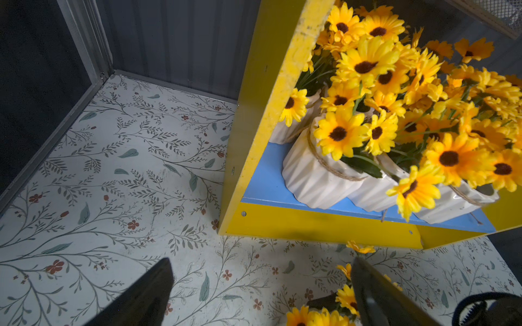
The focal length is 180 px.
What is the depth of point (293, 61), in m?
0.10
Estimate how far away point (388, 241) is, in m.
0.41
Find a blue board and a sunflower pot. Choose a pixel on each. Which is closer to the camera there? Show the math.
Blue board: at (267, 191), depth ~ 23.0 cm
Sunflower pot: at (318, 188), depth ~ 20.6 cm
Comparison: 20.6 < 23.0
Closer to the camera: sunflower pot
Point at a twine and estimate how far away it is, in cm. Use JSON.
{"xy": [459, 193], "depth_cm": 24.3}
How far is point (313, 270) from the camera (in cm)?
33.9
